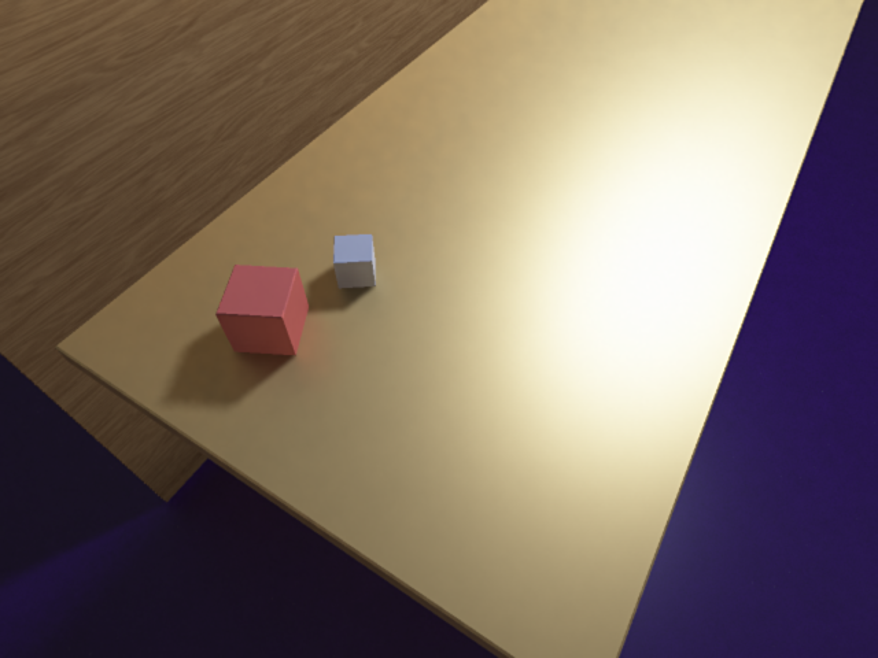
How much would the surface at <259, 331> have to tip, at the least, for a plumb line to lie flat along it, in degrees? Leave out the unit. 0
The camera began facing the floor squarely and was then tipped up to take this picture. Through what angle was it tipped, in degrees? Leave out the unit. 36
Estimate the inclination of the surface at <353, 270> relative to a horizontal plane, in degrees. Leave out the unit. 90
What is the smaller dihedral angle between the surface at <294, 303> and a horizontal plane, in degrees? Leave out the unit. 89
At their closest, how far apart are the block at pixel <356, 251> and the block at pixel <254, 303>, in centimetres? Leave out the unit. 4
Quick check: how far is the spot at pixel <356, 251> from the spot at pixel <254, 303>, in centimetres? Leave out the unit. 12
